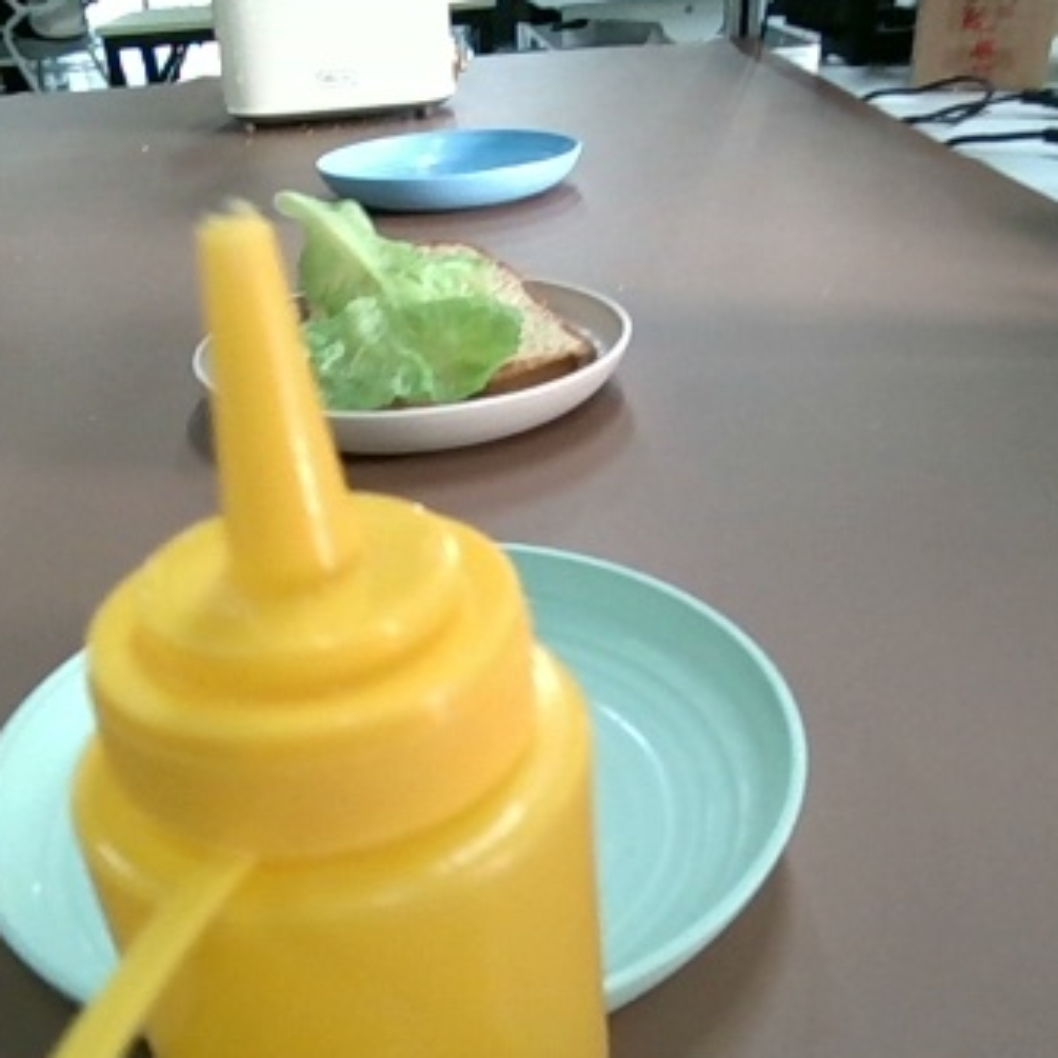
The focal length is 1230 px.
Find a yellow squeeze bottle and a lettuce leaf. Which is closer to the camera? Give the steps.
Yellow squeeze bottle: at (330, 699), depth ≈ 8.8 cm
Lettuce leaf: at (408, 323), depth ≈ 52.4 cm
Depths: 8.8 < 52.4
Answer: yellow squeeze bottle
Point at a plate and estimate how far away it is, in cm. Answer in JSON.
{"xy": [690, 702], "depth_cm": 32.4}
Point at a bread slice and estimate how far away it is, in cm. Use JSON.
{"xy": [557, 345], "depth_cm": 54.2}
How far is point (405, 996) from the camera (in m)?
0.097
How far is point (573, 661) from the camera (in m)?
0.350
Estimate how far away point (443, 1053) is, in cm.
10.3
